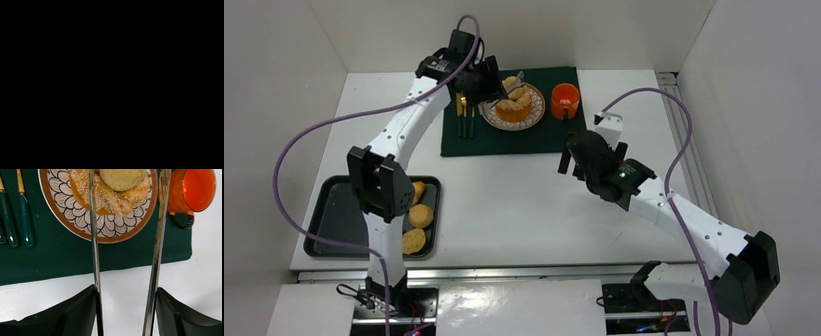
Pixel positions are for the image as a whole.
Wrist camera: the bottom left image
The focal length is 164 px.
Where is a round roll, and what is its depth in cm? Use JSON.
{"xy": [123, 176], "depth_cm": 21.1}
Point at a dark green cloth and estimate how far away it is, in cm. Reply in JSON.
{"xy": [62, 257], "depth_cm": 30.2}
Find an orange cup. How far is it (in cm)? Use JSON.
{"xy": [197, 188], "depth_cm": 33.6}
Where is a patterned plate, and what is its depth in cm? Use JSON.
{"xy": [103, 231], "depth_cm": 30.9}
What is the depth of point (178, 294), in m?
0.471
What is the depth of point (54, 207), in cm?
25.4
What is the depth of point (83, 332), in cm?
10.7
